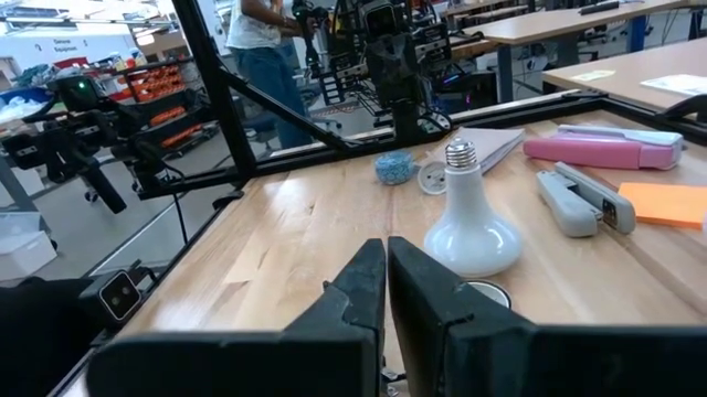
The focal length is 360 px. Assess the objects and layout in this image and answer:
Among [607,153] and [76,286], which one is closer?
[76,286]

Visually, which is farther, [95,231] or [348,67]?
[95,231]

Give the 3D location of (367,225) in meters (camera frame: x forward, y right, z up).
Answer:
(0.474, 0.018, -0.036)

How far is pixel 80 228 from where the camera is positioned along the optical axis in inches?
112.81

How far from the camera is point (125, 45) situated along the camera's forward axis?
422.2 centimetres

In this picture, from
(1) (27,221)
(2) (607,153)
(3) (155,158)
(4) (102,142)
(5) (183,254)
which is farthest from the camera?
(1) (27,221)

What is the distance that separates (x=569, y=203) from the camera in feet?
1.193

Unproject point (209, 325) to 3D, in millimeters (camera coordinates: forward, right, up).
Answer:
(363, -147, -131)

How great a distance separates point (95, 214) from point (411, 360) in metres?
3.764

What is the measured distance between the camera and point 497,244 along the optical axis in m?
0.321

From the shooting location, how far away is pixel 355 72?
21.80 inches

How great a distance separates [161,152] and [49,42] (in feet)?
13.657

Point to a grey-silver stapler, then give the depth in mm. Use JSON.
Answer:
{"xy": [583, 201], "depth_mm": 363}

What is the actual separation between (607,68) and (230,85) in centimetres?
94.1

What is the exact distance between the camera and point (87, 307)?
373 mm

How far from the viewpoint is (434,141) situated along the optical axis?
2.341 feet

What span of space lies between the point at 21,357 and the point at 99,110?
509mm

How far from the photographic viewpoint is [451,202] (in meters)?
0.325
